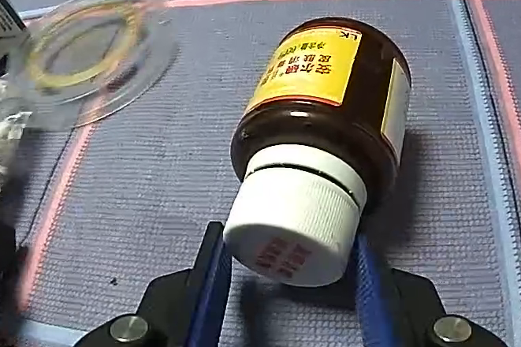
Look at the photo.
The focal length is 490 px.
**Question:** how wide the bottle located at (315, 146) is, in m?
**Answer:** I'd estimate 0.040 m.

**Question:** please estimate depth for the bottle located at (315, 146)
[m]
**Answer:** Roughly 0.112 m.

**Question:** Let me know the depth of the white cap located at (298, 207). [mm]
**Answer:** Around 104 mm.

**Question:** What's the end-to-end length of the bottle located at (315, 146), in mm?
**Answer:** About 70 mm, I think.

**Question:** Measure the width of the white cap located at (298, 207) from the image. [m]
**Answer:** It's about 0.028 m across.

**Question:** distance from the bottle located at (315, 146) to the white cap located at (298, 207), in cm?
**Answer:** That's roughly 1.6 cm.

